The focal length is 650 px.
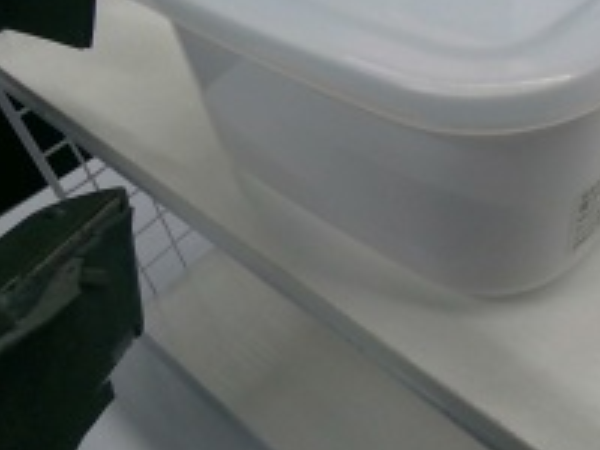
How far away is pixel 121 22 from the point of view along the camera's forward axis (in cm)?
27.8

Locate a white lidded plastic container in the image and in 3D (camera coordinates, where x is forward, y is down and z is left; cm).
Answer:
(445, 40), at (11.4, -3.3, -2.6)

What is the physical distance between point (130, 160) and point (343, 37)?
0.111 metres

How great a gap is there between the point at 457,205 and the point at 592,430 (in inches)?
2.02

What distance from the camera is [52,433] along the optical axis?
7.4cm

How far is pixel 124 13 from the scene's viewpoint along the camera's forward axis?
283 mm

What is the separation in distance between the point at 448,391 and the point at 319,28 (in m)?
0.079

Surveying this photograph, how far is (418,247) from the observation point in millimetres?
145

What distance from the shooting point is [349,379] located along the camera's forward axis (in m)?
0.354

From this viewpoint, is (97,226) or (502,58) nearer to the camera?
(97,226)

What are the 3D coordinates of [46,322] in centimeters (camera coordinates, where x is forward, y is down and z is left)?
(7.2, 1.0, 2.6)

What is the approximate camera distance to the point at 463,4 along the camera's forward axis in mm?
121

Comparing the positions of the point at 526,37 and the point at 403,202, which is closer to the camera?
the point at 526,37

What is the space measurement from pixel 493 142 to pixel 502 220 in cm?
2.0

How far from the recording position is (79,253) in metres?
0.078

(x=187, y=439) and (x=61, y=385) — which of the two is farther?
(x=187, y=439)

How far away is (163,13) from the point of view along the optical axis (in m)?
0.153

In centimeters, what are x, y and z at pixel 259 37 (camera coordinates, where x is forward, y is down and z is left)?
(12.9, -3.7, 0.8)
